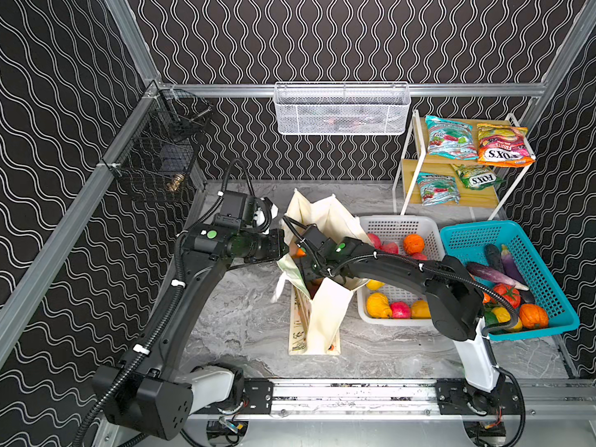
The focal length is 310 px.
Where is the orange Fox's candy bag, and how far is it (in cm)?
(498, 145), 80.6 cm
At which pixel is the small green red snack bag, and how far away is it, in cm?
(434, 188), 93.3 cm
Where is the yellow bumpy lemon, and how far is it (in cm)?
(377, 305), 84.7 cm
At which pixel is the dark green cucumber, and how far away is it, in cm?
(495, 258), 97.4 cm
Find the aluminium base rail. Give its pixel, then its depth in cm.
(292, 399), 77.1 cm
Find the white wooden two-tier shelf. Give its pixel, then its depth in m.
(473, 162), 0.803 m
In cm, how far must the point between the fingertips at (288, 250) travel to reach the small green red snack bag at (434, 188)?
48.6
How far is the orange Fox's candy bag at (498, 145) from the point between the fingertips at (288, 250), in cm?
61.0
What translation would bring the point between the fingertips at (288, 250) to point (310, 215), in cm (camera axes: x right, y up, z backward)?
4.8, 8.7, -7.9
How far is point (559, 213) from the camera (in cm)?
89.4
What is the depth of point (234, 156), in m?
1.18
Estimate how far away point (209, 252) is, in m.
0.49
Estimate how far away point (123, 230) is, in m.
0.81
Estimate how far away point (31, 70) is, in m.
0.55
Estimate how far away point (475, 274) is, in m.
0.95
